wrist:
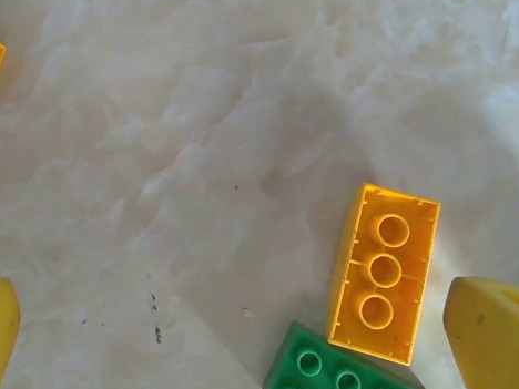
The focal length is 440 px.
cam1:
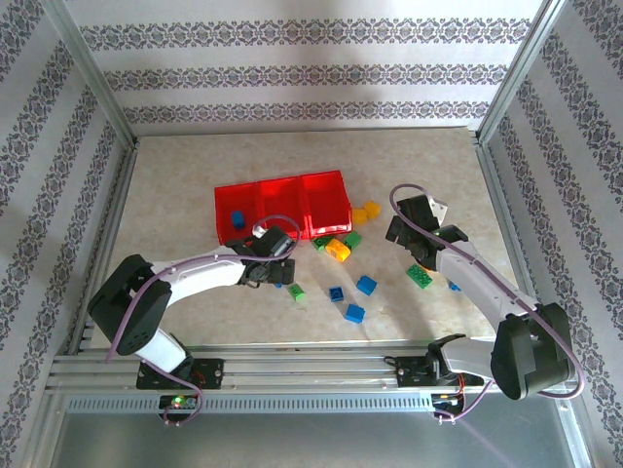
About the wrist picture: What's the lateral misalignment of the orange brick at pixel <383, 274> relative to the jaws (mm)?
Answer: right: 61
